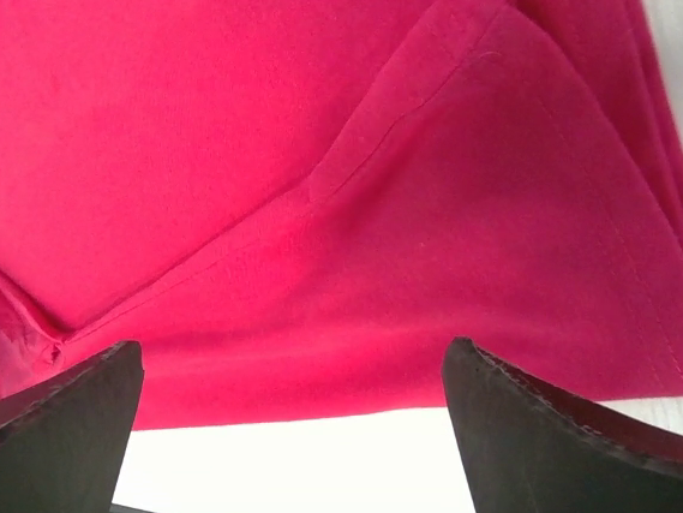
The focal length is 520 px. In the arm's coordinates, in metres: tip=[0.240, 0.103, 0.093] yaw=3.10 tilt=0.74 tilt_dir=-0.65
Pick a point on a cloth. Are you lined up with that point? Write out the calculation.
Cloth: pixel (347, 176)
Going straight down, the gripper lands at: (406, 250)
Gap right in the picture: about -0.027 m
Gap up in the picture: about 0.026 m
Picture right, in the arm's axes = (cos(yaw), sin(yaw)) = (cos(3.10), sin(3.10)) = (-0.999, 0.042)
Picture up, in the arm's axes = (-sin(yaw), cos(yaw)) = (-0.042, -0.999)
Move = gap right * picture right + gap up * picture up = -0.027 * (-0.999, 0.042) + 0.026 * (-0.042, -0.999) = (0.026, -0.027) m
Target = tip + move = (0.240, 0.103) + (0.026, -0.027) = (0.266, 0.076) m
Length of the move = sqrt(0.026^2 + (-0.027)^2) = 0.037 m
Lined up (within 0.02 m)? 0.037 >= 0.02, so no
